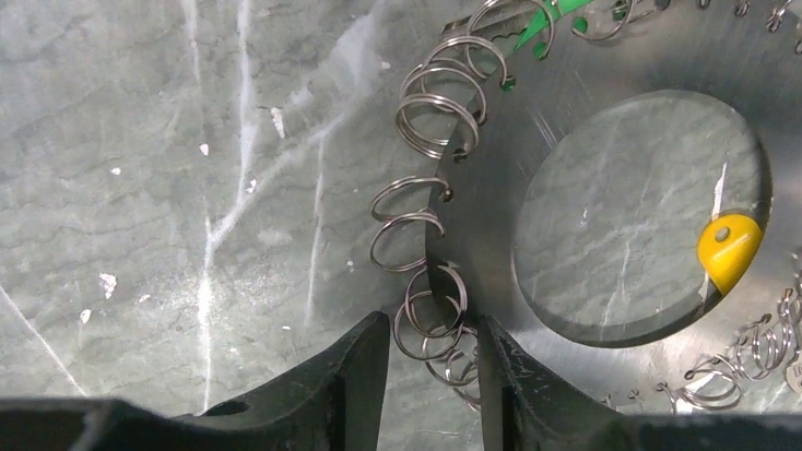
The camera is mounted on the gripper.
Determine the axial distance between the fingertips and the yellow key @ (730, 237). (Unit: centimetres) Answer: 3.1
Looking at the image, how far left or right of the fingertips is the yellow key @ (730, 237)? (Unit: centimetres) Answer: 10.3 to the right
